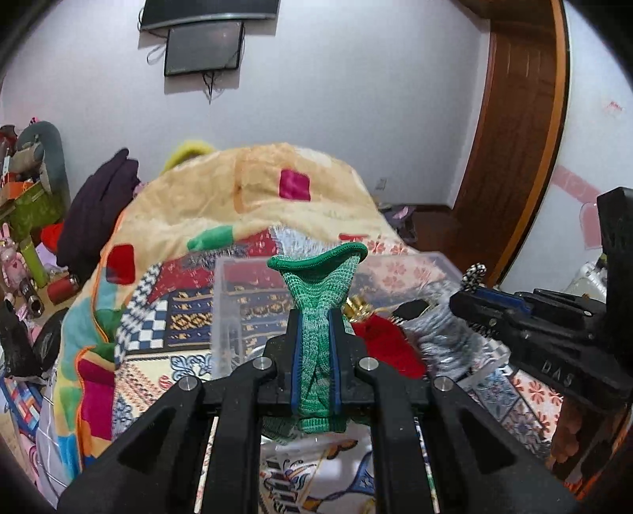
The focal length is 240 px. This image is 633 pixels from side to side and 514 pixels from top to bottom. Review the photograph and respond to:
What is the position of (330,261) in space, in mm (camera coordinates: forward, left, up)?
(141, -8, -4)

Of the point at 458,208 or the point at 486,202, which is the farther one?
the point at 458,208

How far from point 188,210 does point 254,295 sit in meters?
0.390

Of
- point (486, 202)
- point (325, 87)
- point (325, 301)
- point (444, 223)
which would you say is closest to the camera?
point (325, 301)

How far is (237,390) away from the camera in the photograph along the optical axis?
0.208 feet

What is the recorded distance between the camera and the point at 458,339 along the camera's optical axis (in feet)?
0.516

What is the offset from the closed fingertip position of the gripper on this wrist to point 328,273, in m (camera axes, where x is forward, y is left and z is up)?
(0.010, -0.007, 0.025)

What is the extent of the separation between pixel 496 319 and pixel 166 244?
52.9 centimetres

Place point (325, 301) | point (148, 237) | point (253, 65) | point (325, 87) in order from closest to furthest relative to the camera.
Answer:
point (325, 301) < point (148, 237) < point (253, 65) < point (325, 87)

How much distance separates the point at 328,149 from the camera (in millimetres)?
1433

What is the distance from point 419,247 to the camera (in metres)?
1.545

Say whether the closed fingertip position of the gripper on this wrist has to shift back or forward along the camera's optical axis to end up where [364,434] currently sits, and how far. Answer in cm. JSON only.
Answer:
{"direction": "forward", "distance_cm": 2.8}

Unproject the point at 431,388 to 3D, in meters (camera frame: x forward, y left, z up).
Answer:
(0.065, -0.038, -0.044)

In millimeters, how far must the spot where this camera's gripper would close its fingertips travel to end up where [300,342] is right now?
39

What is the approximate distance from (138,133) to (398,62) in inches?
64.93

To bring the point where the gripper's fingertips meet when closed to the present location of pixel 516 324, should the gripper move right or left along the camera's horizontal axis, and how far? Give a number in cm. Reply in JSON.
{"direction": "right", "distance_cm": 10.2}

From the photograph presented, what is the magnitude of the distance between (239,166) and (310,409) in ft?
1.930

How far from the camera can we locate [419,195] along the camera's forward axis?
192.3 cm

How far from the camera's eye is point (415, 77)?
1251 mm

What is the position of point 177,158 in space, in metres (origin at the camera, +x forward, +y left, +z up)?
(1.106, 0.765, 0.535)

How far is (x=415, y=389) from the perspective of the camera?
67 mm

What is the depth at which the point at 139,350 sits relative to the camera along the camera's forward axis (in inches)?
7.09

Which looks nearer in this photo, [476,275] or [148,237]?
[476,275]

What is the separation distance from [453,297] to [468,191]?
7.194 ft

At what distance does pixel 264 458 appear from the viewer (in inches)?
5.17

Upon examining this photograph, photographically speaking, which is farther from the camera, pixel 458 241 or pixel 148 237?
pixel 458 241

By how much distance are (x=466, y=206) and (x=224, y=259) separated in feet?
7.430
